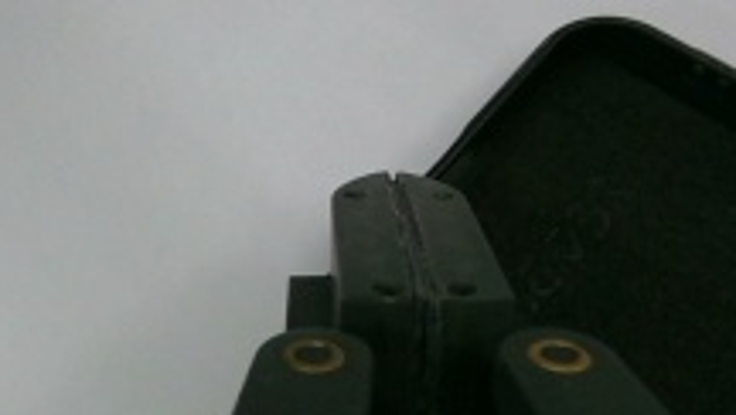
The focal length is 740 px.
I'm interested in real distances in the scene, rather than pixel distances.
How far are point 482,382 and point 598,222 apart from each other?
0.040m

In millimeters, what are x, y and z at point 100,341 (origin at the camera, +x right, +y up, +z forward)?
(-44, -22, 120)

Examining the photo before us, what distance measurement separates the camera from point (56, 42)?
0.146 m

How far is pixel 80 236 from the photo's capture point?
12.8cm

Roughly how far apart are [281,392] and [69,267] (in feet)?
0.264

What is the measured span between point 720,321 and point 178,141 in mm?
91

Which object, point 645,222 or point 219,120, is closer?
point 645,222

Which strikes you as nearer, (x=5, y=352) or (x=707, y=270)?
(x=707, y=270)

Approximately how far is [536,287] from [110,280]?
0.070m

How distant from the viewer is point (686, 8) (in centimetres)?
12.8

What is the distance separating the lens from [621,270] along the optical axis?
10.0 centimetres

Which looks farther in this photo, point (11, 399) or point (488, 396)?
point (11, 399)

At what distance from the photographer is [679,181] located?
0.341 feet

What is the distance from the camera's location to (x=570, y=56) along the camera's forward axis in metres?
0.124

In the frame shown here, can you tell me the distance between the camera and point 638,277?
0.327ft

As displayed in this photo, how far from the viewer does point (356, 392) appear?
5.9cm

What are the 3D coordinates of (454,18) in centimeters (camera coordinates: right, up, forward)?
(1.5, 3.4, 13.4)
